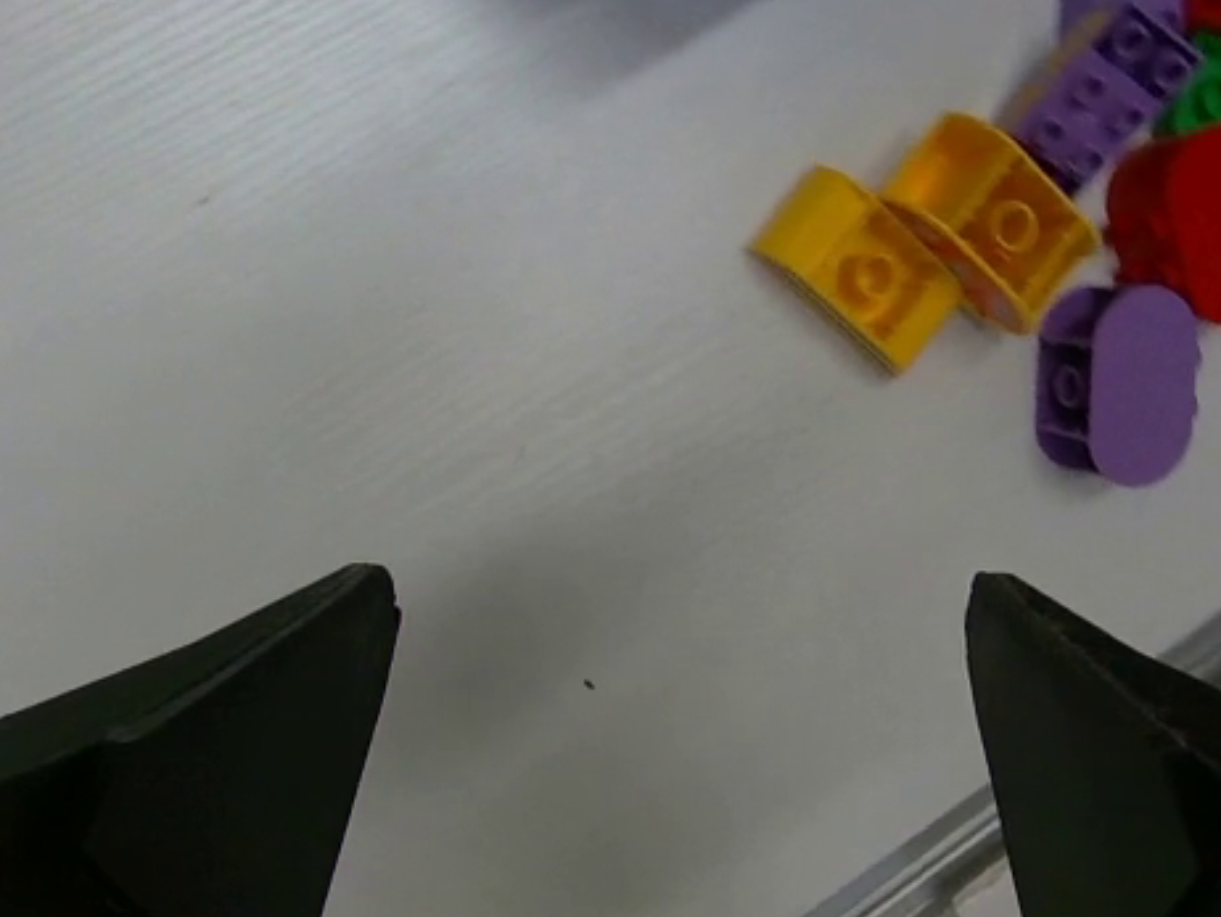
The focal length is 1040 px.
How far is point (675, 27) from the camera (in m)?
0.295
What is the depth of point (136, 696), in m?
0.096
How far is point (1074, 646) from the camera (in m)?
0.110
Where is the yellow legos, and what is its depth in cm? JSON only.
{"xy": [860, 268], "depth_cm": 30.1}
